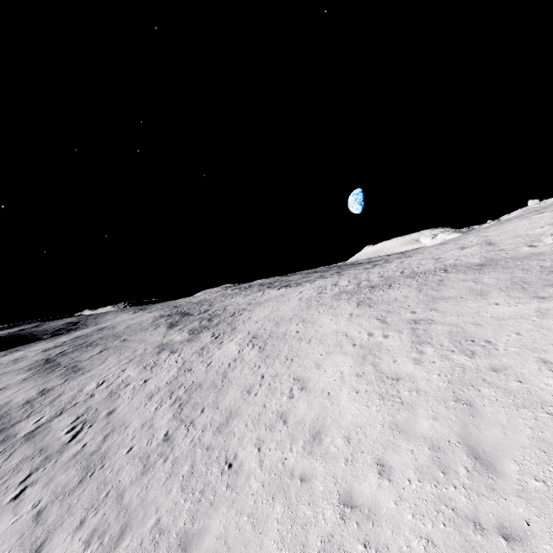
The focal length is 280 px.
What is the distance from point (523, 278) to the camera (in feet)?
38.2

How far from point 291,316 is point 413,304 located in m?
9.89

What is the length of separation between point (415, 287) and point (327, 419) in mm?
11289

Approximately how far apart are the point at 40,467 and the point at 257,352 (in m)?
11.0

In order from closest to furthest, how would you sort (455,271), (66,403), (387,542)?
(387,542) < (455,271) < (66,403)

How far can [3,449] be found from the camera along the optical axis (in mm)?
14789

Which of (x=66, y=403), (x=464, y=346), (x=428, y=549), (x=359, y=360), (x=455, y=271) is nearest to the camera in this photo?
(x=428, y=549)

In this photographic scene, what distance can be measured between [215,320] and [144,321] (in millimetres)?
22786

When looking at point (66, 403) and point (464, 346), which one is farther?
point (66, 403)

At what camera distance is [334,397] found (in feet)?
31.6

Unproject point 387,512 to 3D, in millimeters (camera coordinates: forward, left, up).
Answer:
(5484, -2202, -4687)

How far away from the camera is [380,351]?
36.7 feet

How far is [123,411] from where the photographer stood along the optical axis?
49.3ft

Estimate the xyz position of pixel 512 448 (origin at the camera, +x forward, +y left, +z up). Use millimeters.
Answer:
(5543, -4738, -3456)

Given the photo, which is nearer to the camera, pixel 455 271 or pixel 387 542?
pixel 387 542

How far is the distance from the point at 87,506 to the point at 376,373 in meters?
10.7

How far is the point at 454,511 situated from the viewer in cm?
503

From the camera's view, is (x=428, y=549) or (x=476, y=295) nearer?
(x=428, y=549)

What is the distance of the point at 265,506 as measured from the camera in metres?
6.75

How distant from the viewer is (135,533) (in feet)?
24.5

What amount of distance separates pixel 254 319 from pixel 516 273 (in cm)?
1917

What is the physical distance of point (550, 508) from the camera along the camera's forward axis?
4.48m

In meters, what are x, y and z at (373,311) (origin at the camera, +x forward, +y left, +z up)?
(15.81, -5.56, -2.00)
